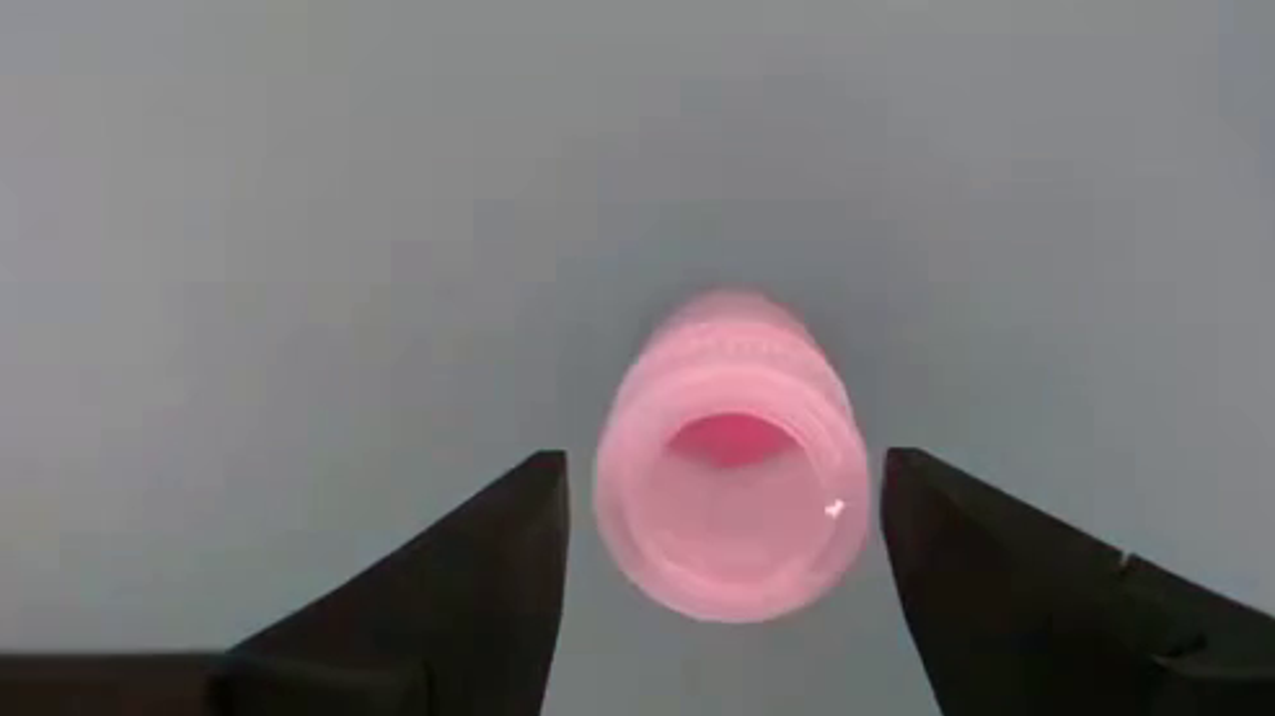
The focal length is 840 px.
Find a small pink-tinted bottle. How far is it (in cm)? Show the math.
Pixel: (681, 515)
Opposite edges: (598, 456), (865, 456)
Size in the image = 865 - 598 = 267 px
Actual size ≈ 3.0 cm
Depth = focal length * actual size / size in the image = 840 * 3.0 / 267 = 9.4 cm
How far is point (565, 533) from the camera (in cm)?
9.8
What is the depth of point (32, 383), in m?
0.167
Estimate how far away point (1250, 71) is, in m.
0.133
